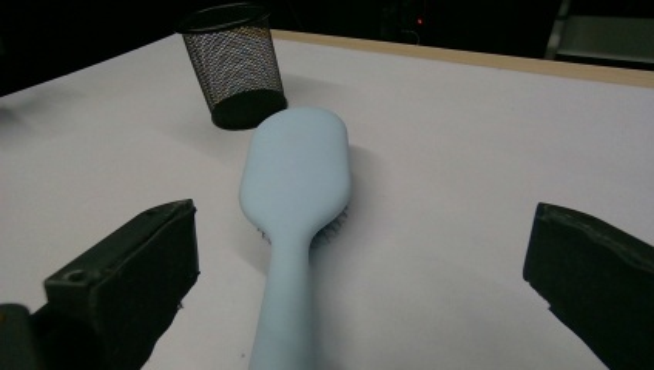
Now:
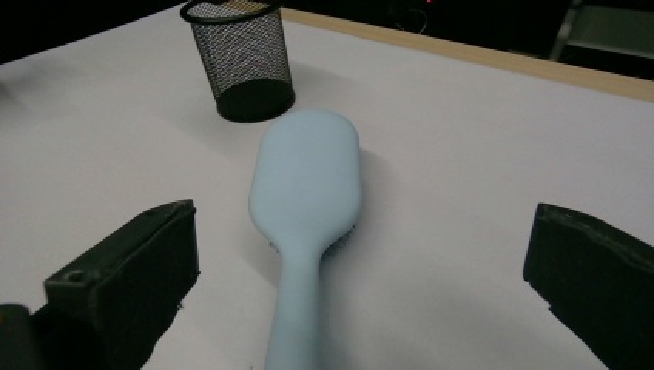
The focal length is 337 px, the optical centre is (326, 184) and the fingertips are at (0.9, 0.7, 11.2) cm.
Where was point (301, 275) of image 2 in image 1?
[290, 259]
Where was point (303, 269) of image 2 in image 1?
[291, 255]
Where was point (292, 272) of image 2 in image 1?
[280, 258]
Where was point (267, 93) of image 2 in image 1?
[260, 101]
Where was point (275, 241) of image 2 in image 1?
[264, 229]
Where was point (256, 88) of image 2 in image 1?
[249, 98]
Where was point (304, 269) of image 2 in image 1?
[293, 255]
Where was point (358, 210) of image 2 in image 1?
[347, 197]
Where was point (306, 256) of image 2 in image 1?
[294, 242]
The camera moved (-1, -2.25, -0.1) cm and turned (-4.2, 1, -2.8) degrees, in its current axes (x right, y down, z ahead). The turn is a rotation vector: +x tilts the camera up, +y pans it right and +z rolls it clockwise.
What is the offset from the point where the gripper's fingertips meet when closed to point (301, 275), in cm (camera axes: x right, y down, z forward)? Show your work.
In image 1: (290, 259)
Lens distortion: small
Without the rotation = (290, 259) rotated by (4.2, -1, 2.8) degrees = (282, 232)
Disparity in y = 232 - 275 = -43 px
Pixels from centre = 232 - 184 = 48 px
Depth = (focal length · move down - pixels from centre · move ahead) / disparity = (337 · (-2.25) - 48 · (-0.1)) / (-43) = (-758.25 - (-4.8)) / (-43) = -753.45 / (-43) = 17.5 cm
Right of the camera = (x - centre x) · depth / focal length = (301 - 326) · 17.5 / 337 = -1.3 cm
Down from the camera = (y - centre y) · depth / focal length = (275 - 184) · 17.5 / 337 = 4.7 cm
Offset = (right, down, depth) - fingertips = (-1.3, 4.7, 17.5) - (0.9, 0.7, 11.2) = (-2.2, 4.0, 6.3) cm
Between the fingers? no
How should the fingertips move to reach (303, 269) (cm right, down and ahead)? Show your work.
In image 1: (291, 255)
Lens distortion: small
Without the rotation = (291, 255) rotated by (4.2, -1, 2.8) degrees = (283, 228)
Disparity in y = 228 - 269 = -41 px
Pixels from centre = 228 - 184 = 44 px
Depth = (focal length · move down - pixels from centre · move ahead) / disparity = (337 · (-2.25) - 44 · (-0.1)) / (-41) = (-758.25 - (-4.4)) / (-41) = -753.85 / (-41) = 18.4 cm
Right of the camera = (x - centre x) · depth / focal length = (303 - 326) · 18.4 / 337 = -1.3 cm
Down from the camera = (y - centre y) · depth / focal length = (269 - 184) · 18.4 / 337 = 4.6 cm
Offset = (right, down, depth) - fingertips = (-1.3, 4.6, 18.4) - (0.9, 0.7, 11.2) = (-2.2, 3.9, 7.2) cm
Between the fingers? no
